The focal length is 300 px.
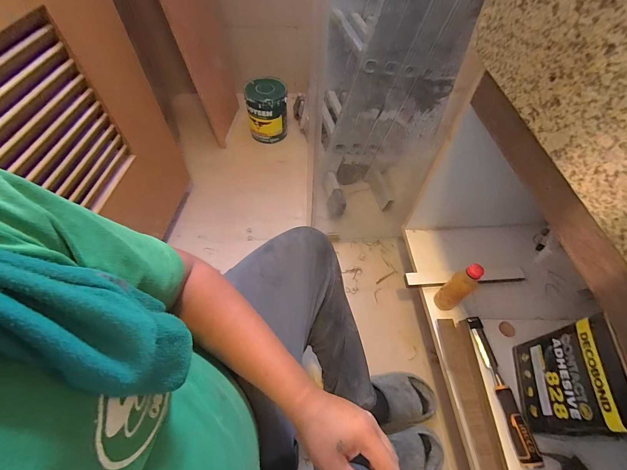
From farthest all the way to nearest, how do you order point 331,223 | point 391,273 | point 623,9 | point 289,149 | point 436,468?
point 289,149 > point 331,223 > point 391,273 > point 436,468 > point 623,9

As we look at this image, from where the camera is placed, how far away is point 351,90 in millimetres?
941

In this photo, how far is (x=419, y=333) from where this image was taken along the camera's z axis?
859 mm

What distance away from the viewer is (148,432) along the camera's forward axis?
0.744 ft

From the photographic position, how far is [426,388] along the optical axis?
2.438 feet

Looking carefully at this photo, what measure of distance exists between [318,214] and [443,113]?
0.563 m

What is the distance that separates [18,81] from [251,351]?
0.780 meters

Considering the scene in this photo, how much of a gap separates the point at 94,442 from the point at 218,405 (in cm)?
14.7

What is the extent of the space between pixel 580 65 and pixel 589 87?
2.7cm

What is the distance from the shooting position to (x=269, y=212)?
113.3 centimetres

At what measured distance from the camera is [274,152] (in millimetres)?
1326

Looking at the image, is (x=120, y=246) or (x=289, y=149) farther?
(x=289, y=149)

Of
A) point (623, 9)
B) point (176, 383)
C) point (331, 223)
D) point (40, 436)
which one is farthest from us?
point (331, 223)

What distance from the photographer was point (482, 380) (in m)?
0.627

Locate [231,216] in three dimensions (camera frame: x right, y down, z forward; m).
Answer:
(-0.315, -0.072, 1.135)

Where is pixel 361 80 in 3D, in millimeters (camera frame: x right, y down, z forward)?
(143, -465, 893)

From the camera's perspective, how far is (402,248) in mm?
1007

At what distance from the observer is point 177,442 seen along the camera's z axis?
25.7 cm

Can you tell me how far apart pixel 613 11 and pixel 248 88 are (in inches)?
47.30

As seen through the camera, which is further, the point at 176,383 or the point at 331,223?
the point at 331,223

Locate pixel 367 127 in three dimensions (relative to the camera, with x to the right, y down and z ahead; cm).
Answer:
(18.2, -36.0, 99.5)

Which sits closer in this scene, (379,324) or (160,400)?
(160,400)

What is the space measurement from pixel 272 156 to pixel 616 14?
1.137 meters
